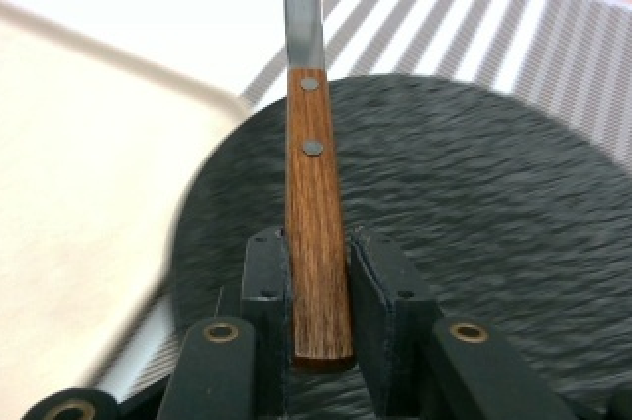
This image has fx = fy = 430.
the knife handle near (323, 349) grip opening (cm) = 1.3
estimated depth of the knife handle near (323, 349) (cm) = 8.6
